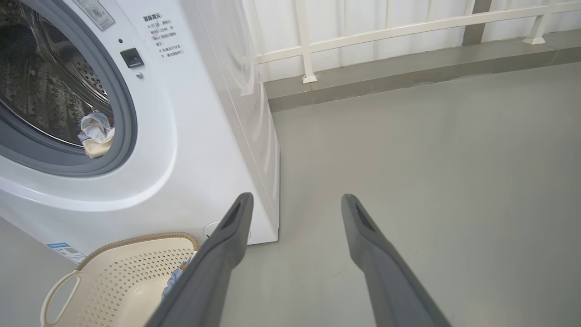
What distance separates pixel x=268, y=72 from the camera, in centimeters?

104.4 cm.

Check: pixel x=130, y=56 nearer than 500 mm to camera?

Yes.

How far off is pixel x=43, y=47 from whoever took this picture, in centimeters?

52.1 cm.

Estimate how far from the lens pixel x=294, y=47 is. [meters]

0.936 m.

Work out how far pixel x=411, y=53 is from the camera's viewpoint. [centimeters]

105.3 cm.

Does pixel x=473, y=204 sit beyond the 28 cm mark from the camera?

Yes.

